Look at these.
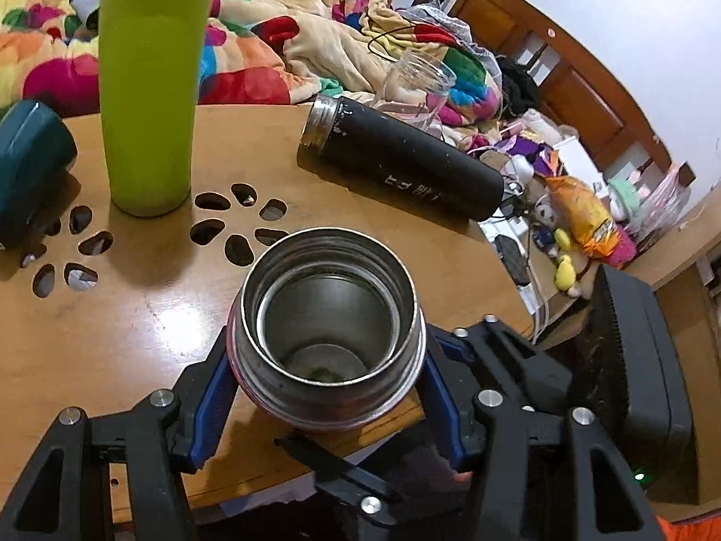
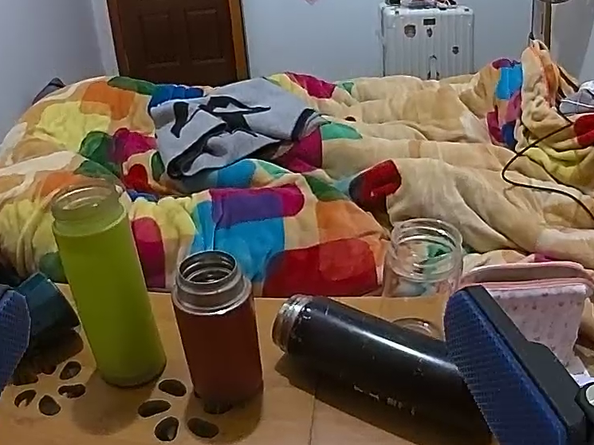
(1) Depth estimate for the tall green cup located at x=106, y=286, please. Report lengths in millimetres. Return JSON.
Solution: {"answer_mm": 363}
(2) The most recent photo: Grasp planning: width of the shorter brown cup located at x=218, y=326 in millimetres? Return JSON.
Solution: {"answer_mm": 57}
